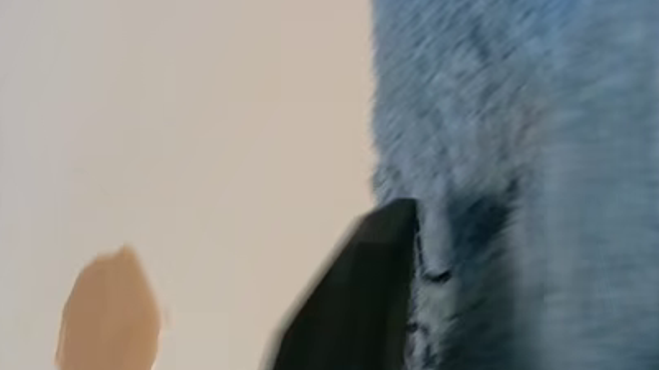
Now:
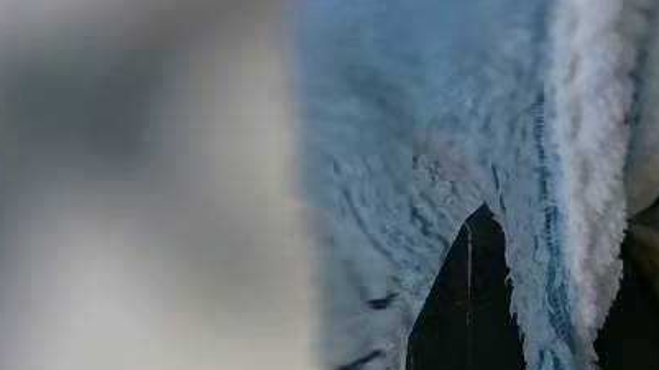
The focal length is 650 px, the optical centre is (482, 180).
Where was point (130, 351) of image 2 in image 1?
out of view
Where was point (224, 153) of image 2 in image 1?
out of view
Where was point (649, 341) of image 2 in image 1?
on the gripper
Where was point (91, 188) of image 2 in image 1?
out of view
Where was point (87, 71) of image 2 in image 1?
out of view
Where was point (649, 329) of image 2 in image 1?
on the gripper
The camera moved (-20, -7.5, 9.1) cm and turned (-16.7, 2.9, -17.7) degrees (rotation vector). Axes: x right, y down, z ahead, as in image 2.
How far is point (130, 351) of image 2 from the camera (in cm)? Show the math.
Match in image 1: out of view, so can't triangulate
Depth by eye ≈ 19.9 cm
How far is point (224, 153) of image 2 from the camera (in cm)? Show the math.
Match in image 1: out of view, so can't triangulate
Depth by eye ≈ 18.7 cm
